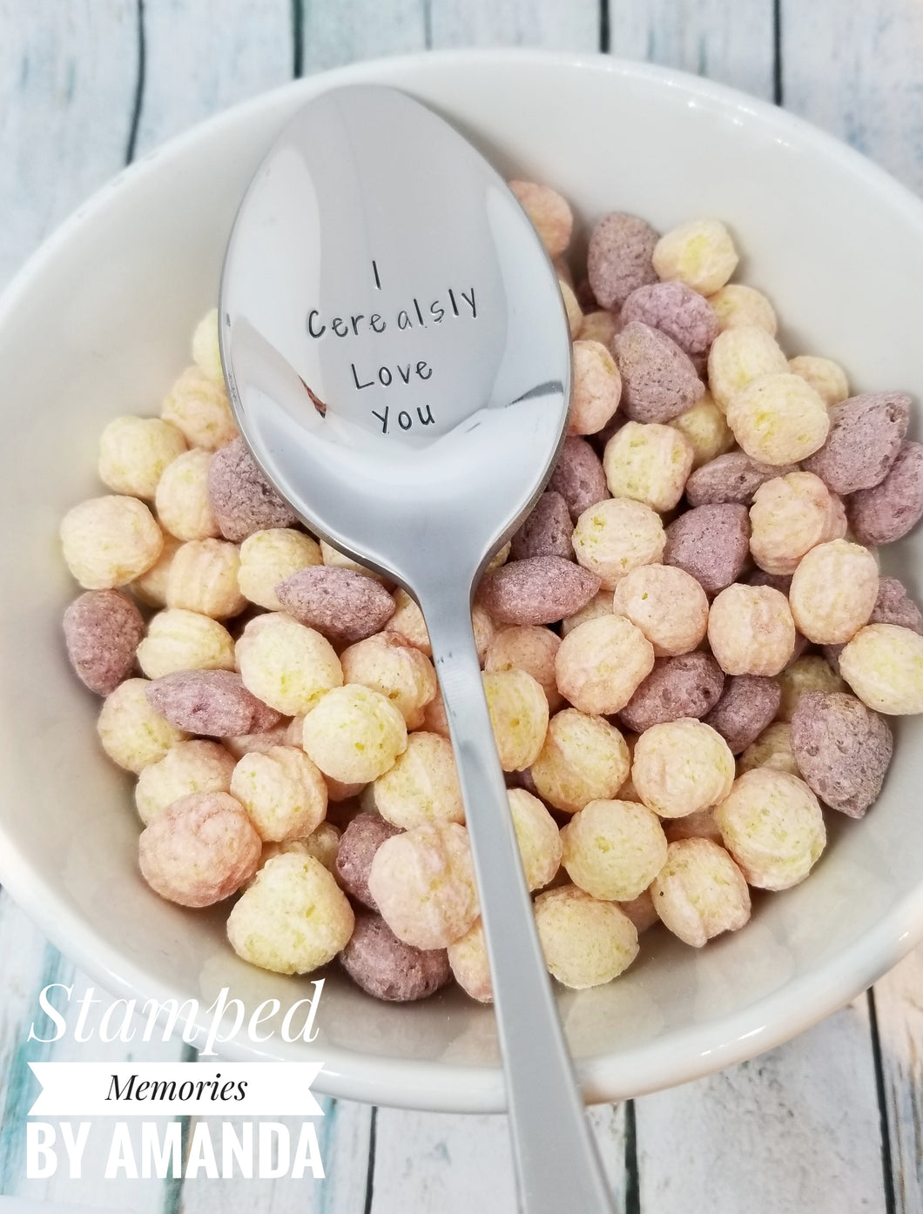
The purple cereal piece seen at <210, 703> — how long is it?
=> Approximately 2 centimeters
In this picture, how far from the camera is the purple cereal piece seen at <210, 703>?
=> Approximately 19 centimeters
What distance is the white cereal piece seen at <771, 828> from the camera at?
=> Approximately 18 centimeters
Would the purple cereal piece seen at <210, 703> go between two walls 2 centimeters apart?
=> Yes
